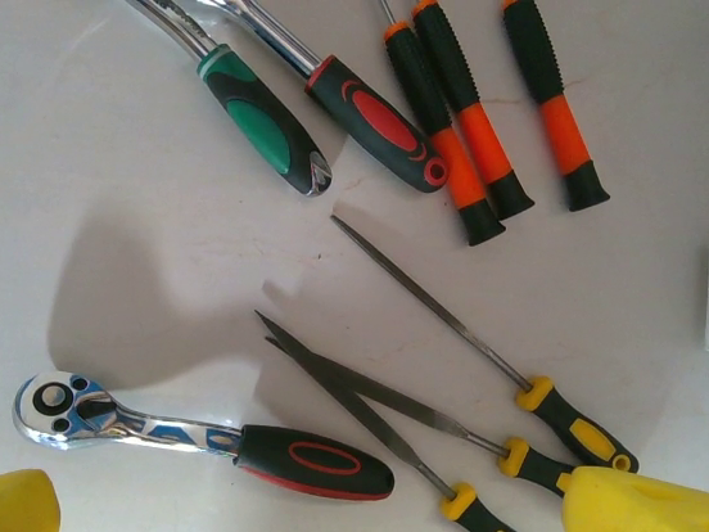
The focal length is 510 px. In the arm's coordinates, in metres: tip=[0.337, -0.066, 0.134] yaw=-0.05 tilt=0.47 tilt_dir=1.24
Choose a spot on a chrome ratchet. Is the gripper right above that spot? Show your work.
Chrome ratchet: pixel (199, 441)
Going straight down, the gripper lands at: (269, 392)
Offset right in the picture ≈ -0.027 m
Offset up in the picture ≈ -0.015 m
Picture right, in the arm's axes = (cos(yaw), sin(yaw)) = (cos(-0.05), sin(-0.05)) = (0.999, -0.050)
Picture up, in the arm's axes = (-sin(yaw), cos(yaw)) = (0.050, 0.999)
Move = offset right × picture right + offset up × picture up = -0.027 × (0.999, -0.050) + (-0.015) × (0.050, 0.999) = (-0.028, -0.014) m
Target = tip + move = (0.337, -0.066) + (-0.028, -0.014) = (0.309, -0.080) m
Length of the move = √((-0.028)² + (-0.014)²) = 0.031 m
Lined up (within 0.02 m)? 0.031 ≥ 0.02, so no
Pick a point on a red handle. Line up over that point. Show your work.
Red handle: pixel (378, 122)
Going straight down, the gripper lands at: (269, 392)
Offset right in the picture ≈ 0.043 m
Offset up in the picture ≈ 0.106 m
Picture right, in the arm's axes = (cos(yaw), sin(yaw)) = (cos(-0.05), sin(-0.05)) = (0.999, -0.050)
Picture up, in the arm's axes = (-sin(yaw), cos(yaw)) = (0.050, 0.999)
Move = offset right × picture right + offset up × picture up = 0.043 × (0.999, -0.050) + 0.106 × (0.050, 0.999) = (0.048, 0.104) m
Target = tip + move = (0.337, -0.066) + (0.048, 0.104) = (0.385, 0.038) m
Length of the move = √(0.048² + 0.104²) = 0.115 m
Lined up before moving (within 0.02 m)? 0.115 ≥ 0.02, so no
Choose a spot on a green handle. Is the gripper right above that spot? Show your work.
Green handle: pixel (263, 116)
Going straight down, the gripper lands at: (269, 392)
Offset right in the picture ≈ -0.001 m
Offset up in the picture ≈ 0.107 m
Picture right, in the arm's axes = (cos(yaw), sin(yaw)) = (cos(-0.05), sin(-0.05)) = (0.999, -0.050)
Picture up, in the arm's axes = (-sin(yaw), cos(yaw)) = (0.050, 0.999)
Move = offset right × picture right + offset up × picture up = -0.001 × (0.999, -0.050) + 0.107 × (0.050, 0.999) = (0.004, 0.107) m
Target = tip + move = (0.337, -0.066) + (0.004, 0.107) = (0.341, 0.041) m
Length of the move = √(0.004² + 0.107²) = 0.107 m
Lined up (within 0.02 m)? 0.107 ≥ 0.02, so no
